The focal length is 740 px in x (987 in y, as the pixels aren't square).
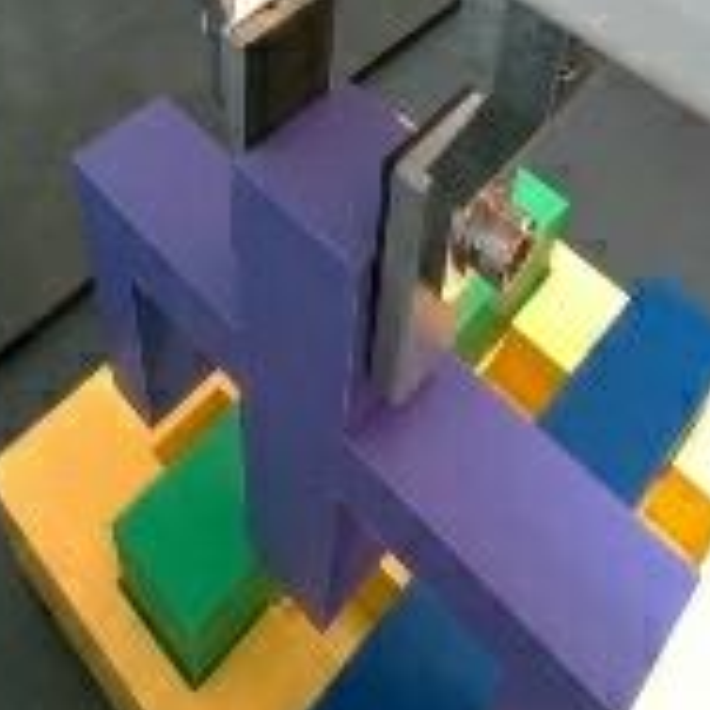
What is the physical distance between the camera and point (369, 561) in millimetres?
201

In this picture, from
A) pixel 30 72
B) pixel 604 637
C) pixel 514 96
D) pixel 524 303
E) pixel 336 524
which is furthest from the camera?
pixel 30 72

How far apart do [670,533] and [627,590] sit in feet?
0.56

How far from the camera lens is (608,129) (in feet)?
1.57

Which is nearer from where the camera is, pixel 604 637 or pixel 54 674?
pixel 604 637

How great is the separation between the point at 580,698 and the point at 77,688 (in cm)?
20.3

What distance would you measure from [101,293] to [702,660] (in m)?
0.21

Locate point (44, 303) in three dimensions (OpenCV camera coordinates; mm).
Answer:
(-149, -19, 344)

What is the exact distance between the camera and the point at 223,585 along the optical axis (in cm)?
20.3

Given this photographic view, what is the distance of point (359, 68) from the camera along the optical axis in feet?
1.53

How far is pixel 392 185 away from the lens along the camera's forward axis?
0.12m

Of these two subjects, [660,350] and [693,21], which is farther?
[660,350]

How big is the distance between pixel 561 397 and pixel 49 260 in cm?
23.9

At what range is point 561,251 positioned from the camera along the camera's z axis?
1.089 ft

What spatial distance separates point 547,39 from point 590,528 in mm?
73

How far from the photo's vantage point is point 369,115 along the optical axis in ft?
0.49

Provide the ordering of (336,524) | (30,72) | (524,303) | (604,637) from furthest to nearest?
(30,72) → (524,303) → (336,524) → (604,637)

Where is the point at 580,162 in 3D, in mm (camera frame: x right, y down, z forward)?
(133, -85, 459)

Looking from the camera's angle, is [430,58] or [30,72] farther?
[430,58]

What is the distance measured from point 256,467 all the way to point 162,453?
0.09m

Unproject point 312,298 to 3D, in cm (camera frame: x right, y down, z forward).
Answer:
(-0.8, -0.8, 13.7)

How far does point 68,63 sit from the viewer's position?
35.3 centimetres

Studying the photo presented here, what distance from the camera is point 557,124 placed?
0.48 m
